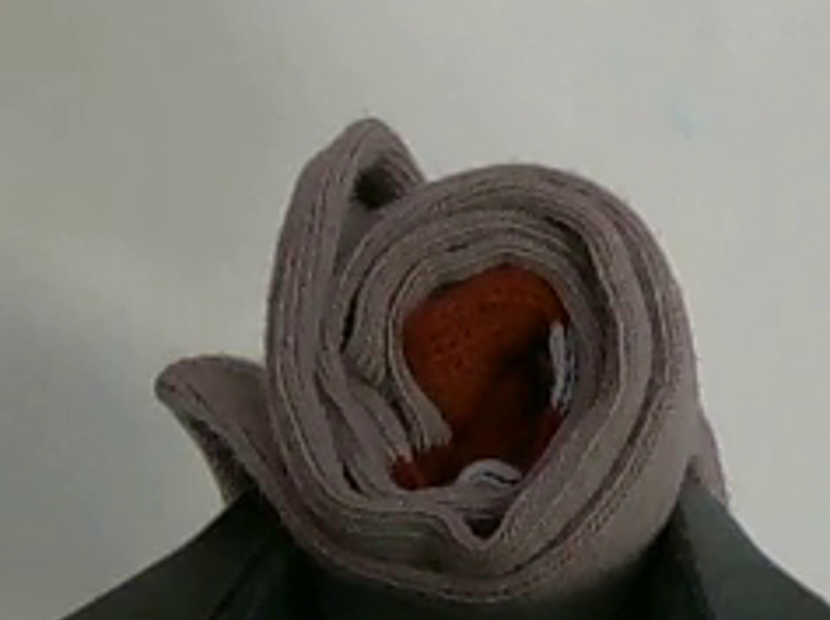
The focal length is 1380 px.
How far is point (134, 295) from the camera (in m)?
0.321
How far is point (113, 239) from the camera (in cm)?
31.6
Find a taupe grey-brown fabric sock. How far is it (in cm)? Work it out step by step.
Location: (474, 593)
Edge pixels: (323, 590), (689, 326)
Size in pixels = √((689 - 323)² + (590 - 326)²) = 451 px
Physical size ≈ 3.7 cm
Distance from the camera = focal length · physical size / size in pixels = 1380 · 3.7 / 451 = 11.3 cm
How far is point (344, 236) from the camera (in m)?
0.125
